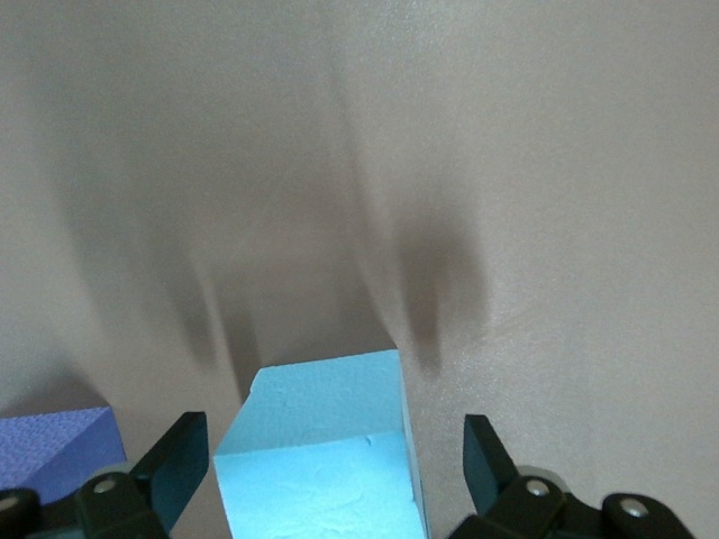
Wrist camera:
jaw tip to the blue block at (316, 463) distance (cm): 3.9
